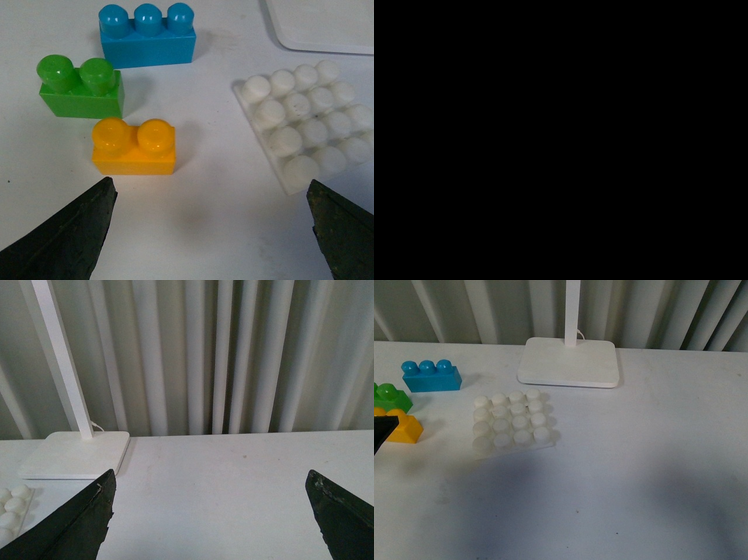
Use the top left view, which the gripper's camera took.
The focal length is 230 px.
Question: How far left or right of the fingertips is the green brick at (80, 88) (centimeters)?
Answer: 9.9 cm to the left

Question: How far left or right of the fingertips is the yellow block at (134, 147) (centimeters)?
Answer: 4.9 cm to the left

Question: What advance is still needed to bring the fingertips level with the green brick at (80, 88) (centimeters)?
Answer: 11.3 cm

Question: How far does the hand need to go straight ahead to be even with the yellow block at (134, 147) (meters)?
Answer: 0.072 m

